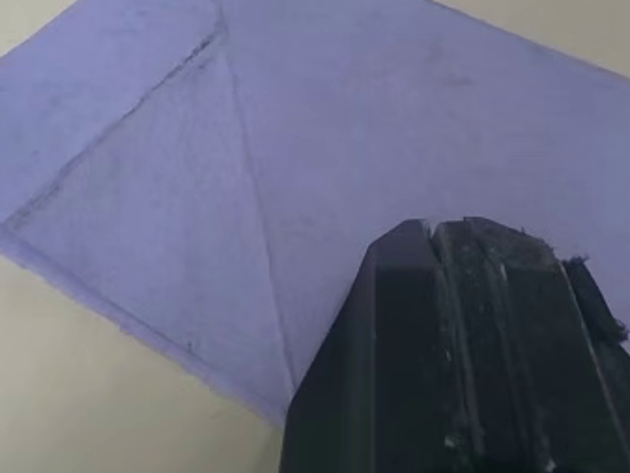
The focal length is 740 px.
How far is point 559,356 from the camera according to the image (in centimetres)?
6.4

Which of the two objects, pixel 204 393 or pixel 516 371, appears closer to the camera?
pixel 516 371

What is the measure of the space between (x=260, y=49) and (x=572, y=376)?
2.74 inches

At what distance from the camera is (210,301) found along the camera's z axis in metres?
0.09

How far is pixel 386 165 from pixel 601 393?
0.160 ft

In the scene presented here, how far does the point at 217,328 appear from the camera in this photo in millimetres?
91

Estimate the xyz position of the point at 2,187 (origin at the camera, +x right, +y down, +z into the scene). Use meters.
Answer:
(-0.040, -0.006, 0.099)

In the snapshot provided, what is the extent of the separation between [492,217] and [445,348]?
0.125ft

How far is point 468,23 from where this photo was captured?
0.371 ft

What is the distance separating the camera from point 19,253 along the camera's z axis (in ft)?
0.32

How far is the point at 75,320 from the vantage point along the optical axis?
9.4 centimetres

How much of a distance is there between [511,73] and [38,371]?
0.251 feet

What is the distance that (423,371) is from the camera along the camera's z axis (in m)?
0.06

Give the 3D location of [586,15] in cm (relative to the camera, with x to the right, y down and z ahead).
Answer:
(4.5, -3.6, 11.5)

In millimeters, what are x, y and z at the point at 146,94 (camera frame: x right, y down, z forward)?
(-24, -20, 105)

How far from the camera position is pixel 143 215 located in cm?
9.7

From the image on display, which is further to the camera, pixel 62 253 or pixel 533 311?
pixel 62 253

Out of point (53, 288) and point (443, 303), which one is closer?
point (443, 303)

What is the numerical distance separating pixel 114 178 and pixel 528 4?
0.07 metres

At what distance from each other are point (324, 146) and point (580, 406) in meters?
0.05

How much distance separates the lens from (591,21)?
0.12 m
